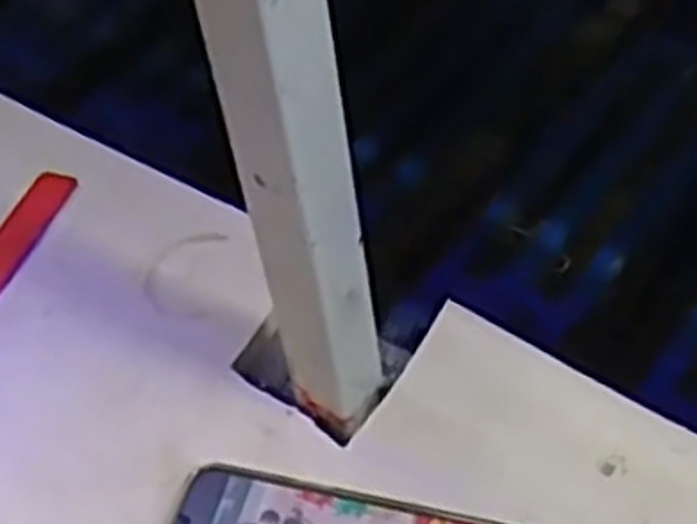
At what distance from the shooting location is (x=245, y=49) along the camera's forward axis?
0.360 metres

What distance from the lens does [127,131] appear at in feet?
2.664

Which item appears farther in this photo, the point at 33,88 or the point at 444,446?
the point at 33,88

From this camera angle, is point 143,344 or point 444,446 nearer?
point 444,446

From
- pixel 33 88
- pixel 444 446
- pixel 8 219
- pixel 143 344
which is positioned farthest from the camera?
pixel 33 88

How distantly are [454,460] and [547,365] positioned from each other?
6.2cm

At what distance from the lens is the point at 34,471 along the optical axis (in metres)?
0.514

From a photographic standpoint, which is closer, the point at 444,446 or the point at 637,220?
the point at 444,446

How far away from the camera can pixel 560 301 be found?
639 mm

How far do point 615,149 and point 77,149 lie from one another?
0.324 m

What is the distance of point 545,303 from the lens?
63.7 centimetres

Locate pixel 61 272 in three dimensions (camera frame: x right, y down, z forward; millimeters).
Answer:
(-145, 6, 595)

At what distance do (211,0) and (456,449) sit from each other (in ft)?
0.772

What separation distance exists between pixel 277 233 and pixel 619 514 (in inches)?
7.44

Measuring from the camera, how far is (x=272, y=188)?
0.406 m

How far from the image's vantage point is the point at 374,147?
0.731 metres

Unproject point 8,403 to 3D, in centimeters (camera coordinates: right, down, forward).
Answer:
(-15.7, 6.6, 54.2)

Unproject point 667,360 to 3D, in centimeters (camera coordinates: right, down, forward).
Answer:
(17.4, 5.4, 61.2)

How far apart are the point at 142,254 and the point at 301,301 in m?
0.167

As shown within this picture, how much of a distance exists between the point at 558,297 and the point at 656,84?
0.626ft

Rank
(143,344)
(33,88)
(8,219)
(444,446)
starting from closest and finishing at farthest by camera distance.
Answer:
(444,446)
(143,344)
(8,219)
(33,88)

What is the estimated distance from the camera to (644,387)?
0.603m

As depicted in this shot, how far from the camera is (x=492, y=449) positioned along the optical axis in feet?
1.631
